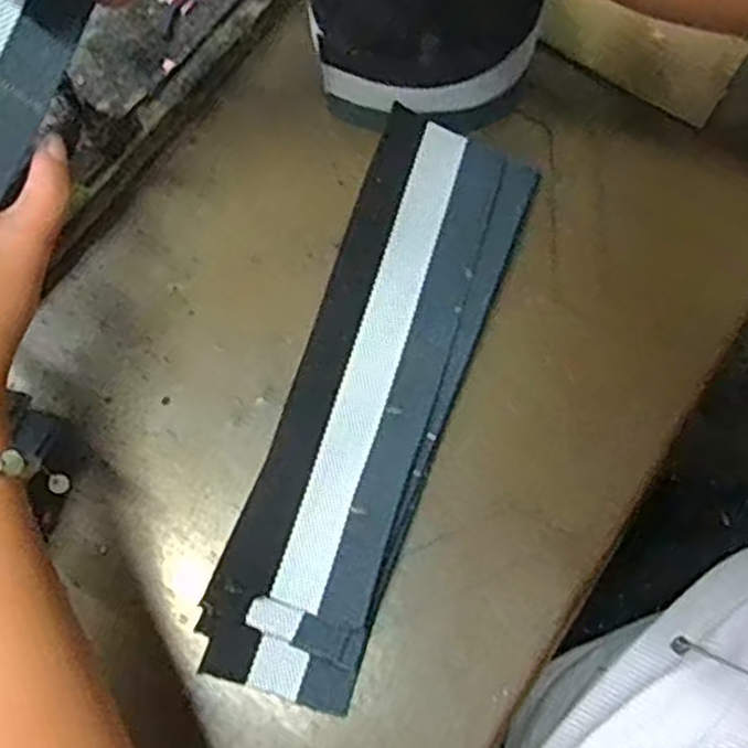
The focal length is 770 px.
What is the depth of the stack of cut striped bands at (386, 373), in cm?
41.1
